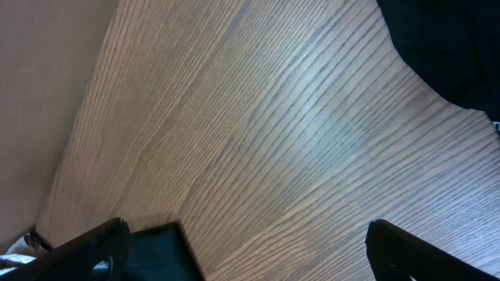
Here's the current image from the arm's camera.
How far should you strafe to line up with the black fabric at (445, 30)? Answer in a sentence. To line the gripper up with the black fabric at (445, 30), it needs to move 170 mm to the right.
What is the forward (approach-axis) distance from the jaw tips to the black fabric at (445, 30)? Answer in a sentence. For the fingertips to be even with the black fabric at (445, 30), the arm must advance 165 mm.
